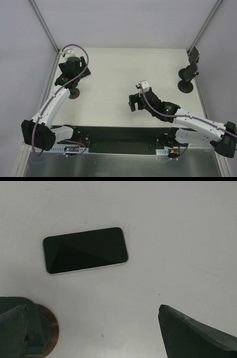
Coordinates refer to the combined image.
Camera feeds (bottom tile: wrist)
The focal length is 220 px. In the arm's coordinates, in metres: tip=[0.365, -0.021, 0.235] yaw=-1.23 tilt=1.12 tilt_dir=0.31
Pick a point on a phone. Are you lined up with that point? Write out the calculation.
Phone: pixel (84, 250)
Spot straight below the gripper: (86, 325)
Offset right in the image ≈ -0.003 m
Offset up in the image ≈ 0.128 m
Image right, in the arm's axes = (cos(yaw), sin(yaw)) = (cos(-1.23), sin(-1.23)) = (0.334, -0.942)
Image up, in the arm's axes = (-sin(yaw), cos(yaw)) = (0.942, 0.334)
Move = offset right × image right + offset up × image up = -0.003 × (0.334, -0.942) + 0.128 × (0.942, 0.334) = (0.120, 0.046) m
New position = tip + move = (0.365, -0.021) + (0.120, 0.046) = (0.485, 0.025) m
Length of the move = √(0.120² + 0.046²) = 0.129 m
Lined up (within 0.02 m)? 0.129 ≥ 0.02, so no
